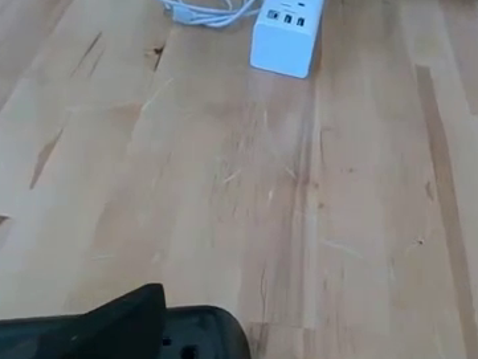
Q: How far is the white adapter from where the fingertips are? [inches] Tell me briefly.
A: Distance from the fingertips to the white adapter: 10.8in.
